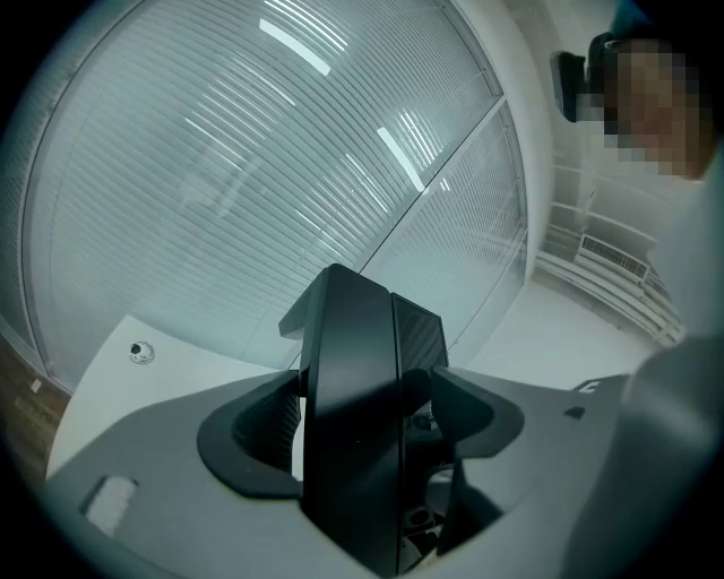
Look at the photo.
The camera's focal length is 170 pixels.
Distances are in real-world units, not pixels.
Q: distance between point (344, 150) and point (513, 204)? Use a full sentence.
The real-world distance between point (344, 150) and point (513, 204) is approximately 1.248 m.
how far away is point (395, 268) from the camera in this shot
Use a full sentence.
Looking through the camera, point (395, 268) is about 0.600 m away.
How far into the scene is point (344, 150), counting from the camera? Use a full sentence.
The z-distance from the camera to point (344, 150) is 0.349 m.
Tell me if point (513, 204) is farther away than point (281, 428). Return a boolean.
True
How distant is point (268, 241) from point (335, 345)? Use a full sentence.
A straight line from point (335, 345) to point (268, 241) would be 0.378 m long.
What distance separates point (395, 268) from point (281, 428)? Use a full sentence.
Taking depth into account, point (395, 268) and point (281, 428) are 0.572 m apart.
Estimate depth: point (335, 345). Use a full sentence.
Point (335, 345) sits 0.094 m from the camera.
